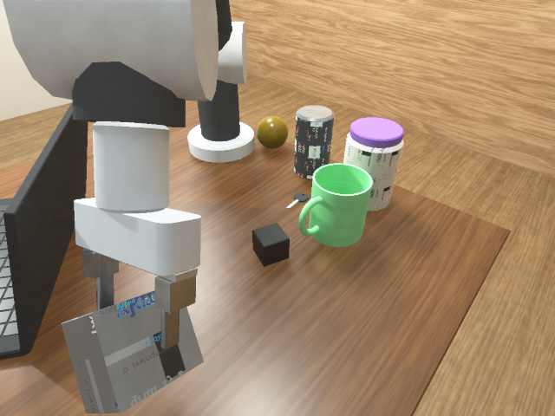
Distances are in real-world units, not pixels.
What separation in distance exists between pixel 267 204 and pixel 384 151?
0.686 feet

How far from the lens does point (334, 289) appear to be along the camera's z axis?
18.90 inches

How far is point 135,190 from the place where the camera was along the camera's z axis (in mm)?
268

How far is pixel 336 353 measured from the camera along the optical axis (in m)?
0.409

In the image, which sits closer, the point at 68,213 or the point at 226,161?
the point at 68,213

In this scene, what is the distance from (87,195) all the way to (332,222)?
1.414ft

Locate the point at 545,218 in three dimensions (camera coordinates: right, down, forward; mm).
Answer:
(1505, 61, 2063)

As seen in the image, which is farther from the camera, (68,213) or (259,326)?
(68,213)

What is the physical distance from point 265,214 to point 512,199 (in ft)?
7.045

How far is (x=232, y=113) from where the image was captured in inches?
27.98

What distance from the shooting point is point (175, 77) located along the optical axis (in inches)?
9.74

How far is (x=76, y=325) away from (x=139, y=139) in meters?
0.153

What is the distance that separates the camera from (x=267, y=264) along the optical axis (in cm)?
51.0

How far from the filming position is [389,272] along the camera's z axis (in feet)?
1.656

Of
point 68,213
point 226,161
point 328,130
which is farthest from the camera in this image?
point 226,161

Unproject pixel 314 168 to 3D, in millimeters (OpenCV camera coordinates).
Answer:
(67, -72, 668)

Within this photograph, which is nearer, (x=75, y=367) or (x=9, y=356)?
(x=75, y=367)

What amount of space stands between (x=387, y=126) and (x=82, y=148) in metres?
0.462

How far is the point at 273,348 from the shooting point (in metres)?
0.412

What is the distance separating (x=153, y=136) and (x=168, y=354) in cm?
17.9

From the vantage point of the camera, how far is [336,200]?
0.494m

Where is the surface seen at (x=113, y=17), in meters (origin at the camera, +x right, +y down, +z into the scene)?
(-0.100, -0.116, 0.225)

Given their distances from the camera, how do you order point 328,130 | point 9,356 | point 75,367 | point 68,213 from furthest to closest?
point 328,130, point 68,213, point 9,356, point 75,367
